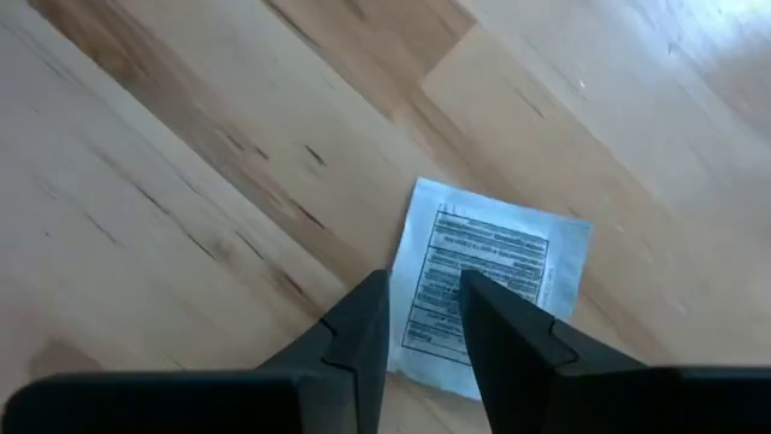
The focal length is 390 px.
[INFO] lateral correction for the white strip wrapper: right 0.5 inches
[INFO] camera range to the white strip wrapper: 4.6 inches
